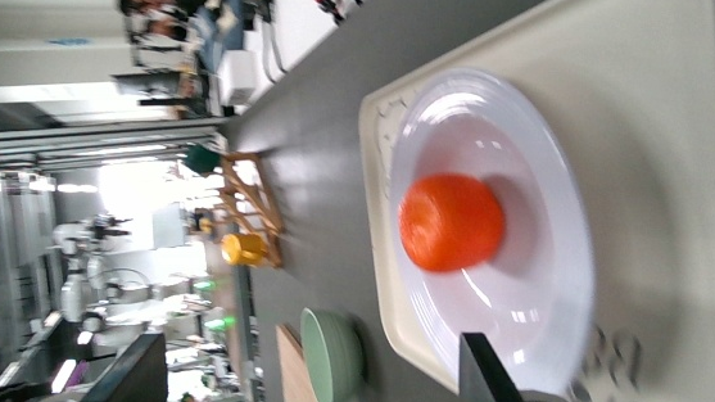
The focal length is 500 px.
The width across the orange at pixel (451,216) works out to 6.9 cm.
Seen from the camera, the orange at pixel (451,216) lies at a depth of 31.4 cm.
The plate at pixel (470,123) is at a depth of 34.4 cm.
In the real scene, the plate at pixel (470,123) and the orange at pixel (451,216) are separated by 7.2 cm, point to point.
